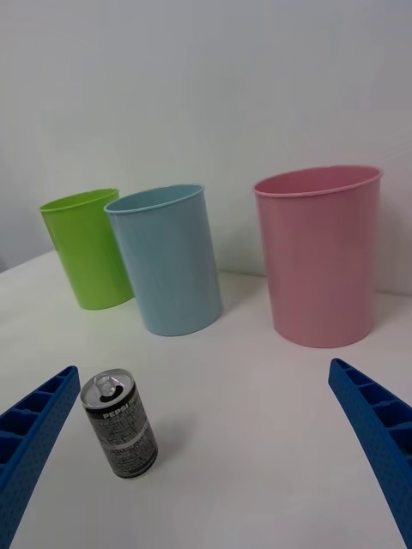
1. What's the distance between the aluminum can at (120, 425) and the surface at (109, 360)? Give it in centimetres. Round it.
About 24 cm.
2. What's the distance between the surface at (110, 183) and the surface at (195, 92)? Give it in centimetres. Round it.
About 35 cm.
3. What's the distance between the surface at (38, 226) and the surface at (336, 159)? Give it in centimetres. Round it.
About 104 cm.
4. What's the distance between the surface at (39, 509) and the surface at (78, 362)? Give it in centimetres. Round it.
About 24 cm.
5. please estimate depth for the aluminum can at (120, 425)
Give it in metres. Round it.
0.32 m, roughly.
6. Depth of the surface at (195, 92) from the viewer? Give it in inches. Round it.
The depth is 24 in.
